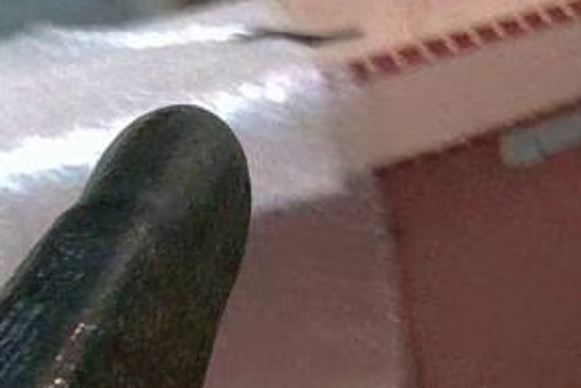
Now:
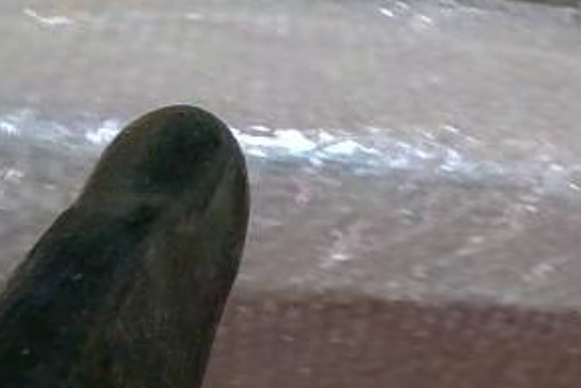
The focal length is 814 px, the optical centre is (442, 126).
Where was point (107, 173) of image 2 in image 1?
on the gripper
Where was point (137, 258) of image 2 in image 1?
on the gripper
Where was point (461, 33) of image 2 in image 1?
out of view
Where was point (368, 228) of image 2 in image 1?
out of view
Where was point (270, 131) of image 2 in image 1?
out of view
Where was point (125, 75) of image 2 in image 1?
out of view
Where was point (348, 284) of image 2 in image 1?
out of view
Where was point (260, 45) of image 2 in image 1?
out of view
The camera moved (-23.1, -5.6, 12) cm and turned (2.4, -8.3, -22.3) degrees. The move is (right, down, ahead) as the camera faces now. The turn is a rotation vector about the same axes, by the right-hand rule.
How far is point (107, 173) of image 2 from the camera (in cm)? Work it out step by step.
In image 1: it moves with the camera, so can't triangulate
Estimated depth ~ 8.4 cm
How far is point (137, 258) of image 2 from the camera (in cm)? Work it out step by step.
In image 1: it moves with the camera, so can't triangulate
Estimated depth ~ 7.0 cm
